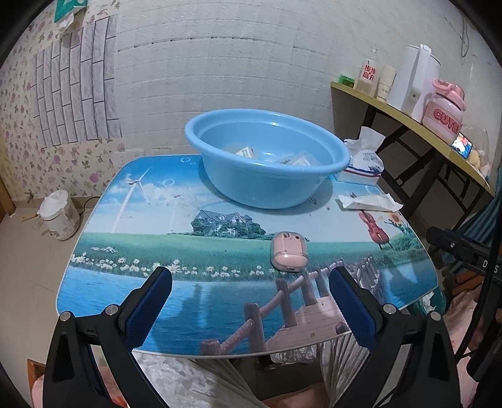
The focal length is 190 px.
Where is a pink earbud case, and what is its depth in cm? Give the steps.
Location: (289, 251)
Edge pixels: (270, 252), (307, 252)
Size in pixels = 307 - 270 = 37 px
Physical size ≈ 4.0 cm
Distance = focal length * physical size / size in pixels = 190 * 4.0 / 37 = 20.5 cm
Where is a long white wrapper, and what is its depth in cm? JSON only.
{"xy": [370, 201], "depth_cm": 31.5}
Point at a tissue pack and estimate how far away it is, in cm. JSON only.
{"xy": [364, 160], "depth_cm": 37.3}
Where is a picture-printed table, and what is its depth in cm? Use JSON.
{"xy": [193, 306], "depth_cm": 16.5}
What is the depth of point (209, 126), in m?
0.311
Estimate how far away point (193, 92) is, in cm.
61.0
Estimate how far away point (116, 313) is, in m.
0.059
